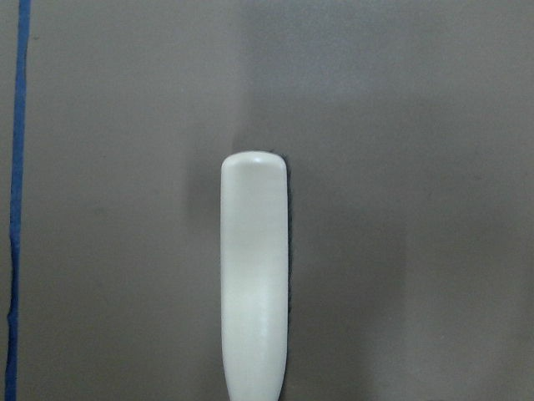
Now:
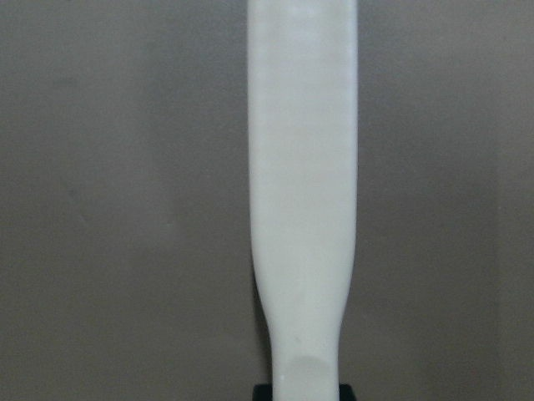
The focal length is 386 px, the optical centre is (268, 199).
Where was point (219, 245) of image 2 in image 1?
[194, 320]
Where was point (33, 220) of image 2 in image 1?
[74, 294]
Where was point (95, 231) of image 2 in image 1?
[113, 305]
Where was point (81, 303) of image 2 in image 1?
[101, 353]
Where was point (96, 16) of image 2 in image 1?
[121, 160]
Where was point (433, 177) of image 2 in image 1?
[345, 284]
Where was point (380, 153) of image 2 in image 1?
[308, 264]
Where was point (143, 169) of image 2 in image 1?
[146, 264]
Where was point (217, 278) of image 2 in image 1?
[192, 344]
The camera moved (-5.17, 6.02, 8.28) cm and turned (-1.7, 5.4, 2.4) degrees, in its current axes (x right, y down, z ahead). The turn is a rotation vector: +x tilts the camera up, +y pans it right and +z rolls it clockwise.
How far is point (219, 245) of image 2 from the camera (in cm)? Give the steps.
Same point in image 1: (194, 320)
Lens distortion: small
Without the rotation = (194, 320) rotated by (1.7, -5.4, -2.4) degrees = (161, 314)
Disparity in y = 314 - 245 = 69 px
Pixels from centre = 314 - 199 = 115 px
Depth = (focal length * move down - pixels from centre * move ahead) / disparity = (386 * 6.02 - 115 * 8.28) / 69 = (2323.72 - 952.2) / 69 = 1371.52 / 69 = 19.9 cm
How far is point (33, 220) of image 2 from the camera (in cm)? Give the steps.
Same point in image 1: (74, 294)
Lens distortion: small
Without the rotation = (74, 294) rotated by (1.7, -5.4, -2.4) degrees = (32, 296)
Disparity in y = 296 - 220 = 76 px
Pixels from centre = 296 - 199 = 97 px
Depth = (focal length * move down - pixels from centre * move ahead) / disparity = (386 * 6.02 - 97 * 8.28) / 76 = (2323.72 - 803.16) / 76 = 1520.56 / 76 = 20.0 cm
